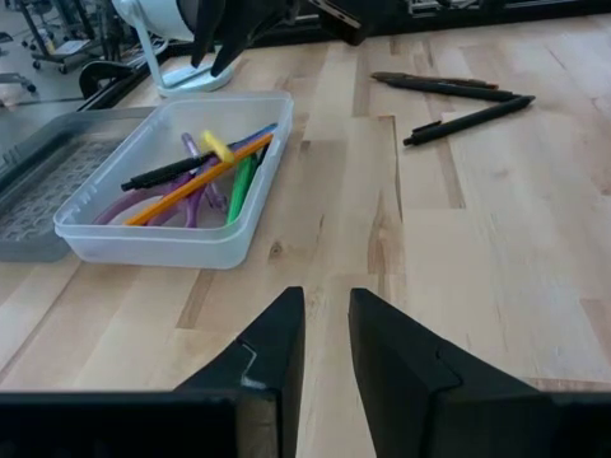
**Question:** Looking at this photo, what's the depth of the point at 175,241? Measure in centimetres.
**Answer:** 24.7 centimetres, roughly.

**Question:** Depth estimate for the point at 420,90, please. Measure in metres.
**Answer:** About 0.449 metres.

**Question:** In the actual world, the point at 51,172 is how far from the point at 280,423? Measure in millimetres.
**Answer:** The distance is about 429 millimetres.

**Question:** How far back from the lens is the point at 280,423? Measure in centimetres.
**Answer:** About 5.6 centimetres.

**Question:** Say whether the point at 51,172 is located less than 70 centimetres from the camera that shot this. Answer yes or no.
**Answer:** yes

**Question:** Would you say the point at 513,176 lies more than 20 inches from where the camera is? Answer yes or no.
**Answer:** no

